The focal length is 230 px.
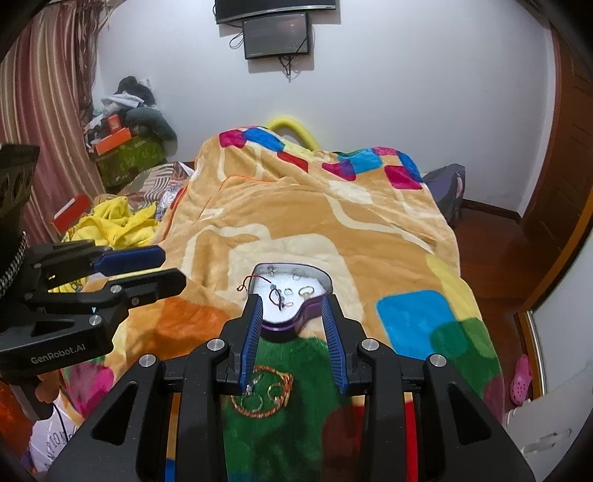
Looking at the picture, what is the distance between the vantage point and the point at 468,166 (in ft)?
3.884

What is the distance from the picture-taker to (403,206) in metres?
0.563

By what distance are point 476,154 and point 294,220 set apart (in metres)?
1.605

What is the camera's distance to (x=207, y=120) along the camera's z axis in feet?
4.623

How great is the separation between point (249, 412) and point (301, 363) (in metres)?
0.073

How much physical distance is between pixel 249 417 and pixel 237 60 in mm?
1645

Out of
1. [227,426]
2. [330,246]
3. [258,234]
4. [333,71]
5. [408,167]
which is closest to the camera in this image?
[227,426]

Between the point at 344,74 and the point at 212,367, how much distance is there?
147.5 centimetres

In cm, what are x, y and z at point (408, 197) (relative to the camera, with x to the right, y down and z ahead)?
(34.1, -13.8, 58.6)

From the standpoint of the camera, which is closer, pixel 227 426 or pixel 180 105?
pixel 227 426

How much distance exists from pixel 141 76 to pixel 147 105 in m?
0.320

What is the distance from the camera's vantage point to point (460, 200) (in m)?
1.101

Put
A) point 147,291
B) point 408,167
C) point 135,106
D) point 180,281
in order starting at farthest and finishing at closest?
point 135,106
point 408,167
point 180,281
point 147,291

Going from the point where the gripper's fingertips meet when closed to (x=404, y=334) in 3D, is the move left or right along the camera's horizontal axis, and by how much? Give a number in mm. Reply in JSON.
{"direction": "right", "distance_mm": 127}

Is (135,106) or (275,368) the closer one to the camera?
(275,368)

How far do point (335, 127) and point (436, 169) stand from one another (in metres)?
0.734

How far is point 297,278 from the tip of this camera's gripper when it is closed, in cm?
15.8

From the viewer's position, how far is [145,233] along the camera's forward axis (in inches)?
21.37

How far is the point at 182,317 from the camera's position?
0.804ft

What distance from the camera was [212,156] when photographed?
66.1 centimetres

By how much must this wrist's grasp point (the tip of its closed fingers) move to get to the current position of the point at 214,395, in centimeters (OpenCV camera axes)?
(-2.4, 1.0, -7.2)

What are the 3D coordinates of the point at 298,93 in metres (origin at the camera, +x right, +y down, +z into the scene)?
(0.056, -0.934, 1.194)

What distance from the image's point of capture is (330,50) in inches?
37.59

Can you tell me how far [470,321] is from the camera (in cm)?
22.0

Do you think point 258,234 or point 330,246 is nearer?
point 330,246

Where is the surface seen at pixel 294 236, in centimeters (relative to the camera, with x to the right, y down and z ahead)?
(0.8, -1.4, 35.7)

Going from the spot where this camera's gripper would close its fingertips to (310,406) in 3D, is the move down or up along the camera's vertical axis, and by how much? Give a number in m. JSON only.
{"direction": "down", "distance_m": 0.111}
